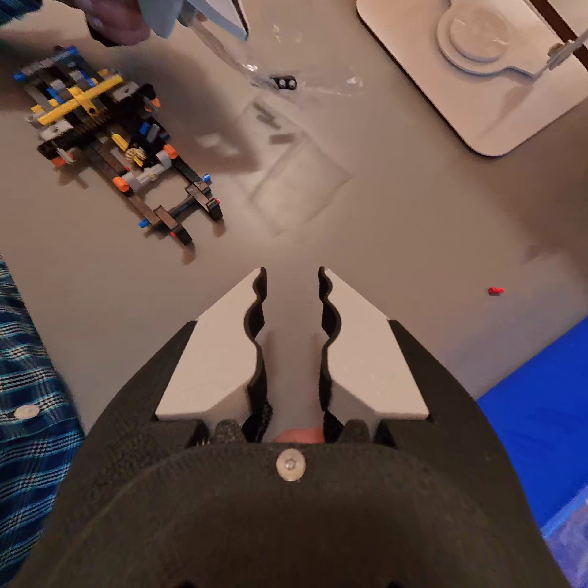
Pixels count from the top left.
- how much farther the point at column 557, row 30 is than the loose red peg at column 495, row 290: 5.6 centimeters
- camera-to-point at column 141, row 195 distance: 21.3 centimeters
- depth reading for the grey table at column 397, row 222: 22.4 centimeters
- the point at column 458, row 108-the point at column 514, row 370 closer to camera: the point at column 514, row 370
- the half-built lego model at column 108, row 137 distance to camera: 21.9 centimeters
